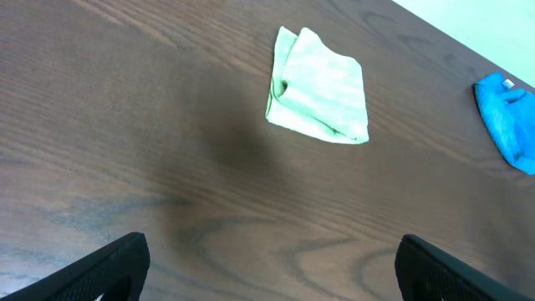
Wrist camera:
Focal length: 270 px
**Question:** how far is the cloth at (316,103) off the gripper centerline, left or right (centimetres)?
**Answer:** 6.1 to the right

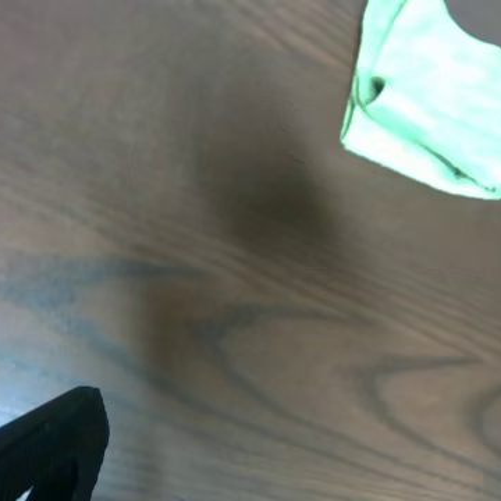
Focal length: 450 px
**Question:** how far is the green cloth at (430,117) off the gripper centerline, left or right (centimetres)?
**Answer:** 9.0 to the right

